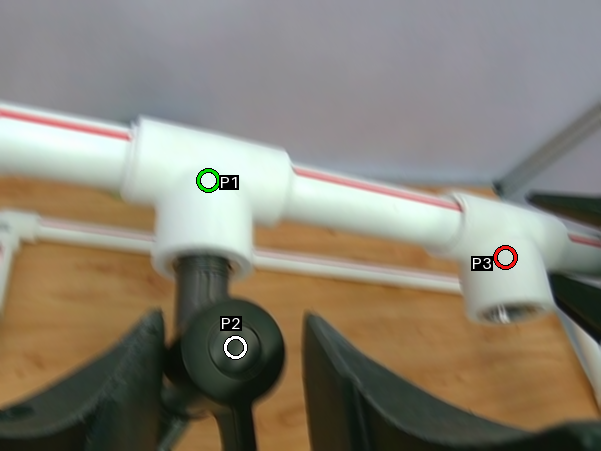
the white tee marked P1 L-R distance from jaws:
1.1 centimeters to the left
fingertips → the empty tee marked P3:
13.9 centimeters
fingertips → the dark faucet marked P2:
2.7 centimeters
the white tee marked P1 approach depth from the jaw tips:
5.3 centimeters
